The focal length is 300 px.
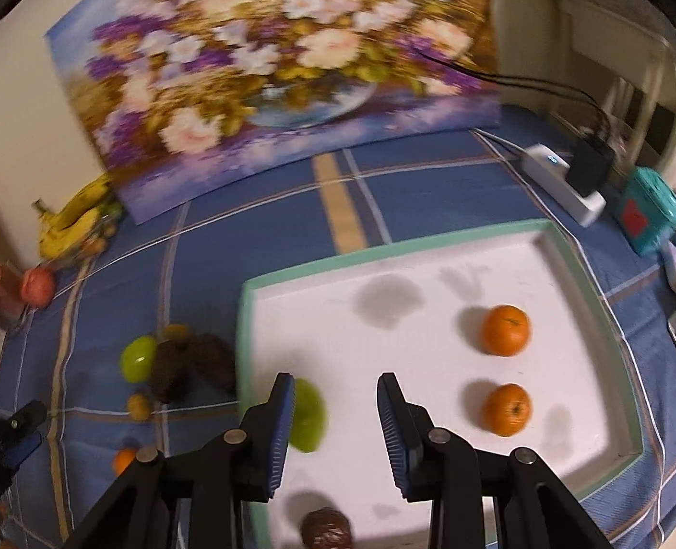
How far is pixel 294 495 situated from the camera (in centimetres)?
16.4

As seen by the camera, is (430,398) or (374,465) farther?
(430,398)

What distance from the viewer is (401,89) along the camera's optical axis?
33.1 centimetres

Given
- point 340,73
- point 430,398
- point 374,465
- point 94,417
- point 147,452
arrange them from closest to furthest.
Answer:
point 147,452 → point 374,465 → point 430,398 → point 94,417 → point 340,73

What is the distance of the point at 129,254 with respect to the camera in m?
0.346

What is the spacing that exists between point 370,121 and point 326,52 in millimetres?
112

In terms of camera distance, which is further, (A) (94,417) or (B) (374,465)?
(A) (94,417)

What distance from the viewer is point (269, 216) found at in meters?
0.322

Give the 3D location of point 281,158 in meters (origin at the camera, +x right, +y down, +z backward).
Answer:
(-0.075, -0.159, -0.375)

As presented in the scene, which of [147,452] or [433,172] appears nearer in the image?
[147,452]

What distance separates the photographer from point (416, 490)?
0.057 m

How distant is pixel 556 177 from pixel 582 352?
0.206m

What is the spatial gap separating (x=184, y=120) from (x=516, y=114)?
1.750 ft

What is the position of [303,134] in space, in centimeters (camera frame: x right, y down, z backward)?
(-4.4, -18.7, -35.7)

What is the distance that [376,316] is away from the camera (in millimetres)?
235

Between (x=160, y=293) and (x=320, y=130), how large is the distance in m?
0.283

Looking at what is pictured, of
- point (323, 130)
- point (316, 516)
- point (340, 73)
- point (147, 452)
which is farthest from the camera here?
point (323, 130)

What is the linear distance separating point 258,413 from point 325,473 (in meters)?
0.125

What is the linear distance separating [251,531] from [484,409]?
0.654 feet

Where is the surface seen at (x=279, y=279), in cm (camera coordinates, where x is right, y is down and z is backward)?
(-4.9, 0.4, -24.6)

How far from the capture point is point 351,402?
199 mm

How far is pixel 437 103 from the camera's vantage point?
1.135ft

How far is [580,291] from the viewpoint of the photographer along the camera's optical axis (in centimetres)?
19.7
